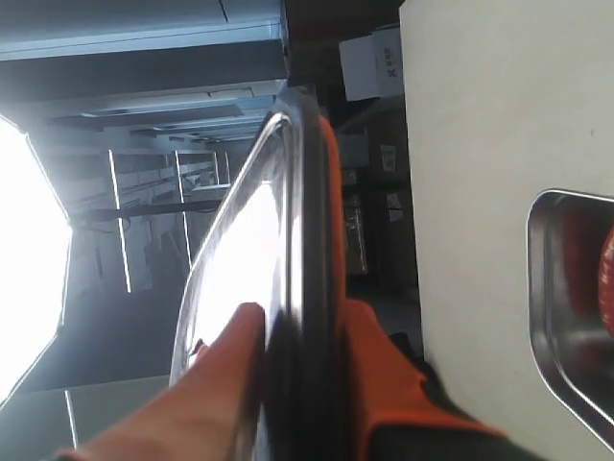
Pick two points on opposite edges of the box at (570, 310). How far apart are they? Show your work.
Actual size ≈ 14.7 cm
Edge pixels: (570, 191), (570, 411)
Size in pixels = 411 - 191 = 220 px
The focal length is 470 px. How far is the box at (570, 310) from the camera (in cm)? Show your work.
Depth = focal length · actual size / size in pixels = 470 · 14.7 / 220 = 31.4 cm
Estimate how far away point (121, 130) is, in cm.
442.1
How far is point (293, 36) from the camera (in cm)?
168.5
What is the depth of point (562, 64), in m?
0.39
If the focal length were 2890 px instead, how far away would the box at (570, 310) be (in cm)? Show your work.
Depth = focal length · actual size / size in pixels = 2890 · 14.7 / 220 = 193.1 cm
